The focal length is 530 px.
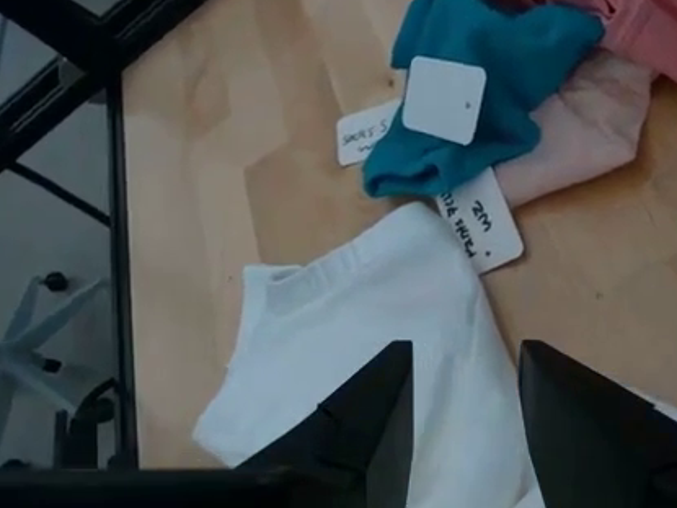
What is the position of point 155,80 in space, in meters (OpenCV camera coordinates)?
(-0.170, -0.163, 0.534)

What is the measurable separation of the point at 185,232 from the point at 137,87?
21.3cm

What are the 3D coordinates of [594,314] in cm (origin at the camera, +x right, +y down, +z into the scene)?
(11.4, 2.7, 22.1)

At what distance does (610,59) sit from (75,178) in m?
0.487

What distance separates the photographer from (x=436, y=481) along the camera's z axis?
0.211 meters

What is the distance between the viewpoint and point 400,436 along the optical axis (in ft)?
0.258

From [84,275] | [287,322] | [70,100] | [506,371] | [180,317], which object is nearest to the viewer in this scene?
[506,371]

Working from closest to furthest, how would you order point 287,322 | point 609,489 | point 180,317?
point 609,489 → point 287,322 → point 180,317

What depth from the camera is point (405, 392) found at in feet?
0.271

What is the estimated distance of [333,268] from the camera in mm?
280

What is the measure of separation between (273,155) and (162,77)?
204 millimetres

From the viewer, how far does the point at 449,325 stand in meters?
0.231

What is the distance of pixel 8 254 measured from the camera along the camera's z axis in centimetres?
226.4

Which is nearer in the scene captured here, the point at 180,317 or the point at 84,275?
the point at 180,317

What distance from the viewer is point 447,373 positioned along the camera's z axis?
0.220m

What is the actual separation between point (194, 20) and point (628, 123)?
1.429 ft

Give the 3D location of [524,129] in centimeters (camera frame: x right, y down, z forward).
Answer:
(9.2, -6.2, 25.4)

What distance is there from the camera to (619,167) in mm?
240

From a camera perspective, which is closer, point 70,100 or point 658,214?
point 658,214

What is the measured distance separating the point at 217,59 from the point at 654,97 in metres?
0.366

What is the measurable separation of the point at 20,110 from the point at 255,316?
47.8 centimetres

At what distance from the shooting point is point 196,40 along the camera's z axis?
0.520 meters

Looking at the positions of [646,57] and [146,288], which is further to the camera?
[146,288]
